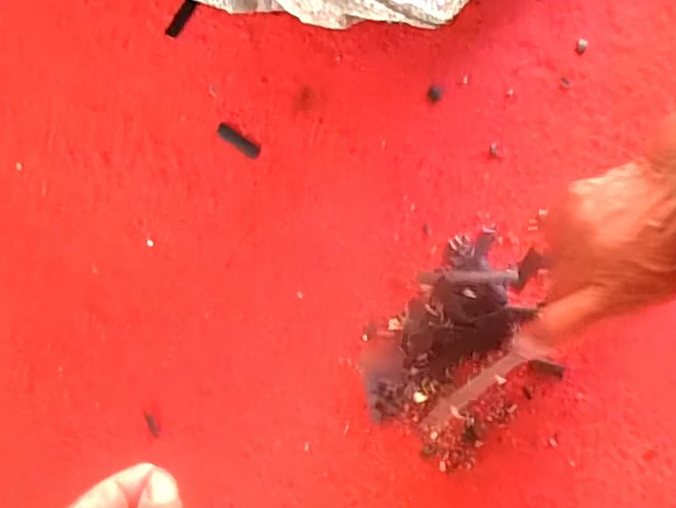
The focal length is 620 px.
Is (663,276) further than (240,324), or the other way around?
(240,324)

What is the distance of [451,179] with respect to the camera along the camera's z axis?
0.396m

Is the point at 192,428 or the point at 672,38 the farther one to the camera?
the point at 672,38

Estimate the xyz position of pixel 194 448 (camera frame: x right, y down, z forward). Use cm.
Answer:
(-8.4, 11.4, 36.6)

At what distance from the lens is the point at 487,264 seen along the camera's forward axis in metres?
0.387

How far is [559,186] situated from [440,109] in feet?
0.299

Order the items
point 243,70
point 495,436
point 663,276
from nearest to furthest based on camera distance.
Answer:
point 663,276 → point 495,436 → point 243,70

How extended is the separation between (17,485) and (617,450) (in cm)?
34.9

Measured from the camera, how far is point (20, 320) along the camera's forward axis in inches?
14.83

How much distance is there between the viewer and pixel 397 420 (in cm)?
36.6

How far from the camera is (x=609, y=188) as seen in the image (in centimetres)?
32.0

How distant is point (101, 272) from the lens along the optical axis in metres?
0.382

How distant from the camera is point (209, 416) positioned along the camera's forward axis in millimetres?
369

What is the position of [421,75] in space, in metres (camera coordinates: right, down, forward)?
(0.055, -0.117, 0.412)

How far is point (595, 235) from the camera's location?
1.012ft

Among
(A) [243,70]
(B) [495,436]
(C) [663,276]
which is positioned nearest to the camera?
(C) [663,276]

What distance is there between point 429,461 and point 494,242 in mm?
138

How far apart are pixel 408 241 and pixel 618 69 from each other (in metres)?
0.186

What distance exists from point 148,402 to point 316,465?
0.106m

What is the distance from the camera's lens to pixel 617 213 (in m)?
0.310

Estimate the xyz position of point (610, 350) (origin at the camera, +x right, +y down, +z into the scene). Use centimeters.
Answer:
(16.3, 5.8, 37.4)

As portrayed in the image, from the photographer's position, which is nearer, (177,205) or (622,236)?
(622,236)

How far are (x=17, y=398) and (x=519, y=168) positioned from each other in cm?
33.8
